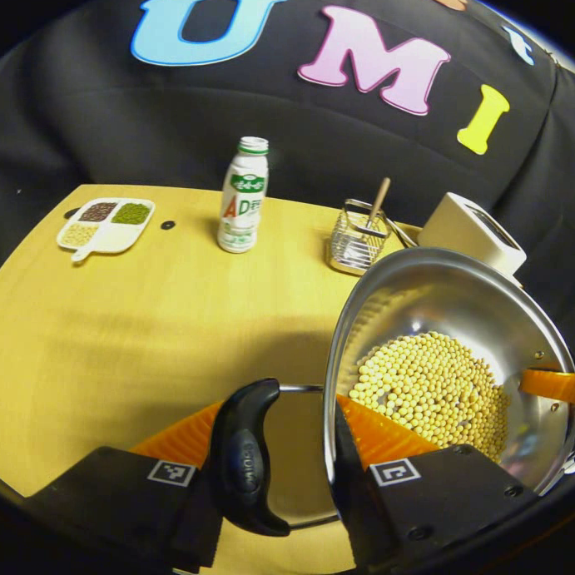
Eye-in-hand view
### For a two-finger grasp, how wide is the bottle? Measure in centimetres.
Approximately 5.8 cm.

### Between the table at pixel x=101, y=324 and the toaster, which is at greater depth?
The toaster.

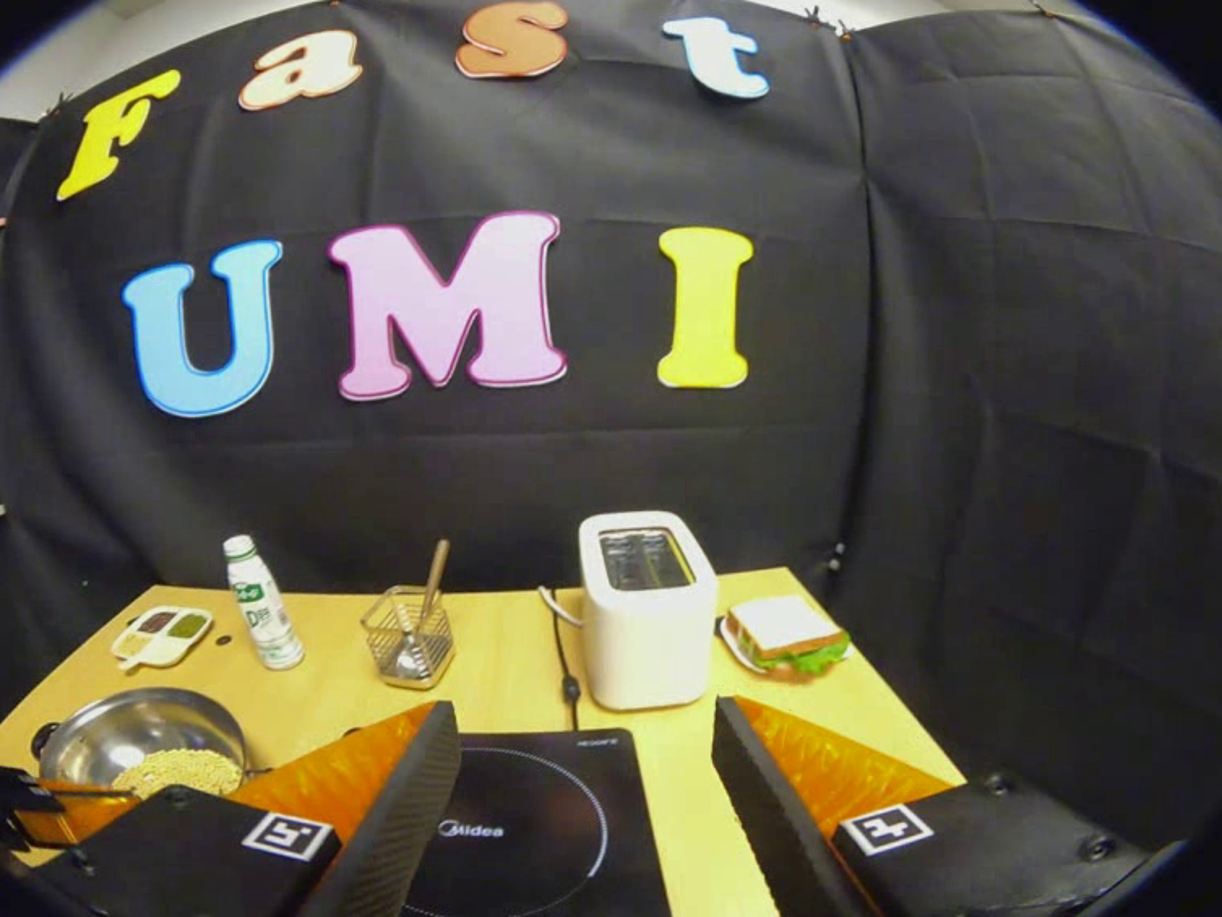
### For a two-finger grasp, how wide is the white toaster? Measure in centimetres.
Approximately 13.1 cm.

